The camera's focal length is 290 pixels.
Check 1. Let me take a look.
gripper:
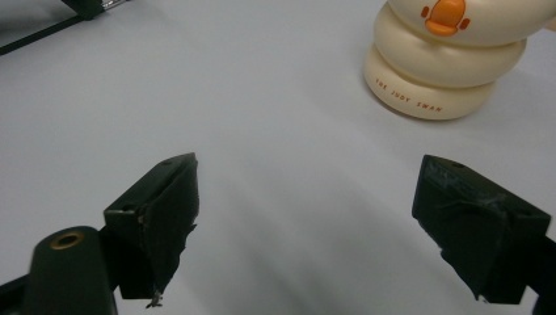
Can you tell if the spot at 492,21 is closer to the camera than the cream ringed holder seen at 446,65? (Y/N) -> Y
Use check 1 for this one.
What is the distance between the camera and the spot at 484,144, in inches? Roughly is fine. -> The distance between the lens and the spot at 484,144 is 8 inches.
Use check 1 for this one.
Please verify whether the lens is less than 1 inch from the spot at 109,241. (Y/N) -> N
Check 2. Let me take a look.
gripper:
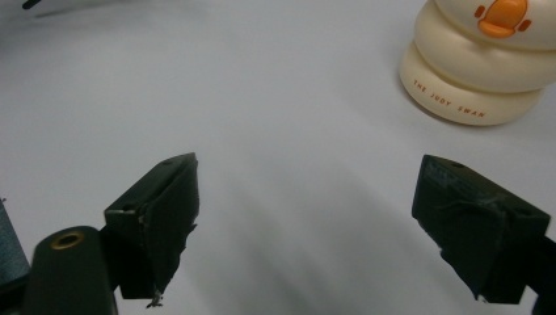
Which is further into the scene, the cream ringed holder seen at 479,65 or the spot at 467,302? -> Seen from the camera, of the cream ringed holder seen at 479,65 and the spot at 467,302 the further one is the cream ringed holder seen at 479,65.
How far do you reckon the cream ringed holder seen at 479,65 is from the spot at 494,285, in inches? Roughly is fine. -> As the crow flies, the cream ringed holder seen at 479,65 to the spot at 494,285 is 6 inches.
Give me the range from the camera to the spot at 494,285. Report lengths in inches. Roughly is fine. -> The image puts the spot at 494,285 at a depth of 3 inches.
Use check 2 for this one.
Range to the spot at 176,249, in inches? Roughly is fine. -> The camera sees the spot at 176,249 at a depth of 3 inches.
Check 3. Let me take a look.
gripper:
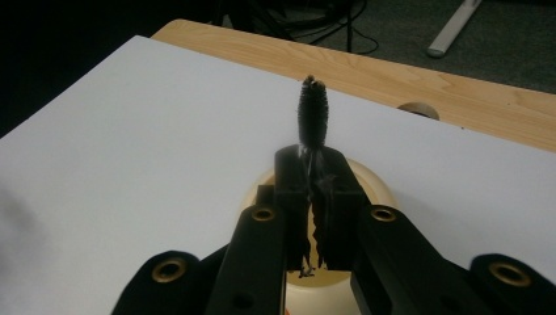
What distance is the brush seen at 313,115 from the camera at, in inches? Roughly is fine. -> The image puts the brush seen at 313,115 at a depth of 4 inches.
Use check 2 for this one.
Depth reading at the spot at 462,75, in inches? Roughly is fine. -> The camera sees the spot at 462,75 at a depth of 7 inches.
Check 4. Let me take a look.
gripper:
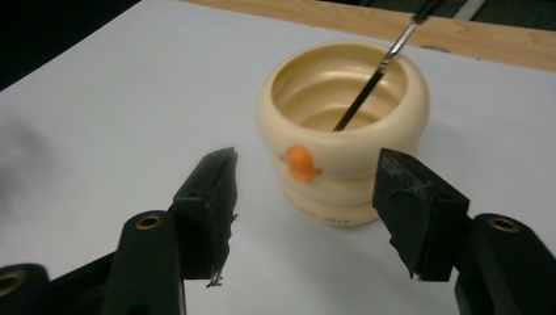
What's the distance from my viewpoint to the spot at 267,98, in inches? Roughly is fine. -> The camera is separated from the spot at 267,98 by 7 inches.
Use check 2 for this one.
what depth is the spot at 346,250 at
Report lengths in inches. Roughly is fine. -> The z-distance from the camera to the spot at 346,250 is 6 inches.
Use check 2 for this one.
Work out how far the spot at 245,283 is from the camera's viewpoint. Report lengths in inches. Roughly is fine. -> The spot at 245,283 sits 6 inches from the camera.
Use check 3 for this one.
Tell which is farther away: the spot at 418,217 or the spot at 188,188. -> Measured from the camera, the farther of the spot at 418,217 and the spot at 188,188 is the spot at 188,188.
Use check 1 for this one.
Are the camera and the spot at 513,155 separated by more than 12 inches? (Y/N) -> N
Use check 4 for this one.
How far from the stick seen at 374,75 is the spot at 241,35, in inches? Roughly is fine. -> The stick seen at 374,75 lies at a distance from the spot at 241,35 of about 11 inches.
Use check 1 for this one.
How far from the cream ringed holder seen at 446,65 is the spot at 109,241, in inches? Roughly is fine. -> The vector from the spot at 109,241 to the cream ringed holder seen at 446,65 has a length of 8 inches.
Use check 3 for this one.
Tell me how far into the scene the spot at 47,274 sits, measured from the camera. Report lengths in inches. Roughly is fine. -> The distance between the lens and the spot at 47,274 is 12 inches.
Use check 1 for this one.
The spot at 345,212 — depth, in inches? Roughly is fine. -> The distance from the camera to the spot at 345,212 comes out to 7 inches.
